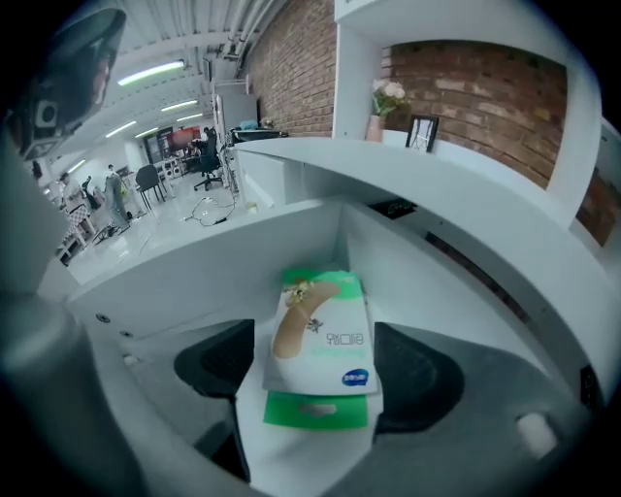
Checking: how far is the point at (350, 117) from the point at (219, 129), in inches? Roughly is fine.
About 101 in
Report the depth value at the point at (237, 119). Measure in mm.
About 1651 mm
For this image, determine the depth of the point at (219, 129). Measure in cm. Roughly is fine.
About 180 cm
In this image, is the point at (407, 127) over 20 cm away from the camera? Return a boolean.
True
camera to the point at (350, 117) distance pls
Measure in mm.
About 473 mm
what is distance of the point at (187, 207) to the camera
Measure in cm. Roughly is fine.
About 181 cm
